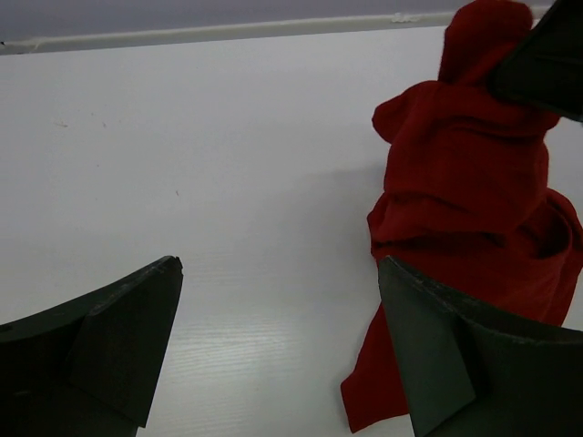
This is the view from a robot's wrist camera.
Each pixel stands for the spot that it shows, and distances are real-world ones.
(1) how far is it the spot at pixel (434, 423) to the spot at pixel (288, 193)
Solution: Looks like 32.8 centimetres.
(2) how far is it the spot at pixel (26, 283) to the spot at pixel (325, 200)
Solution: Looks like 32.9 centimetres.
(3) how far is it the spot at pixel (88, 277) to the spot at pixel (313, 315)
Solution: Looks like 23.9 centimetres.
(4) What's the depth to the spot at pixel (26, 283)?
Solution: I'd say 36.9 centimetres.
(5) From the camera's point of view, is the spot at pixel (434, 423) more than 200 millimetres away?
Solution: No.
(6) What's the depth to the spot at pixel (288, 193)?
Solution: Close to 40.7 centimetres.
